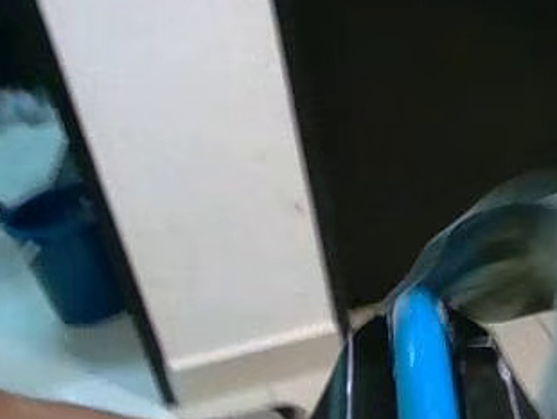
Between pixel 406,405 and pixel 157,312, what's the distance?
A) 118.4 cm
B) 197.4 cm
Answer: A
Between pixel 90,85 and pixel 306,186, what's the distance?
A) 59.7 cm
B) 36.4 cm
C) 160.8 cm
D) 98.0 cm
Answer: B
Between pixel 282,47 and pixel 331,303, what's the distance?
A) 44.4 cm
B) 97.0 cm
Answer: A
